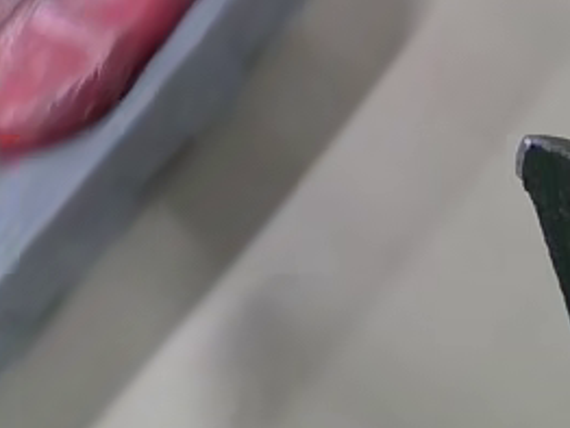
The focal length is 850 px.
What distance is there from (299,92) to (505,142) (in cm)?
3.0

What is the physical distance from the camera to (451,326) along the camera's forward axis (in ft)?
0.377

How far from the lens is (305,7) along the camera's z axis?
0.435ft

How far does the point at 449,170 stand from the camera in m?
0.121

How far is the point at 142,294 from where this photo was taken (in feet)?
0.426

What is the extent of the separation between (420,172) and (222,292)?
0.033 metres

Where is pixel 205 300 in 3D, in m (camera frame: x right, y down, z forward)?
(-0.012, 0.012, 0.127)

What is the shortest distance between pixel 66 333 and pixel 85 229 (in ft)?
0.054

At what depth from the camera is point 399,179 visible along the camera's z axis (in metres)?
0.123

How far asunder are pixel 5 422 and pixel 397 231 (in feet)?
0.216

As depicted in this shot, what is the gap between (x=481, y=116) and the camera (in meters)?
0.122

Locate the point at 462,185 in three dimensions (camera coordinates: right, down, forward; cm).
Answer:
(2.3, -0.4, 12.0)

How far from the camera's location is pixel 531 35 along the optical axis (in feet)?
0.403

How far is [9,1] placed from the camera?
0.136 m

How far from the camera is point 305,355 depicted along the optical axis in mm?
121

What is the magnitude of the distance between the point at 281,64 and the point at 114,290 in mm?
43

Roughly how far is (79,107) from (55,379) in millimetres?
42

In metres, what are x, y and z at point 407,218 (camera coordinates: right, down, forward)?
(0.016, 0.000, 0.121)
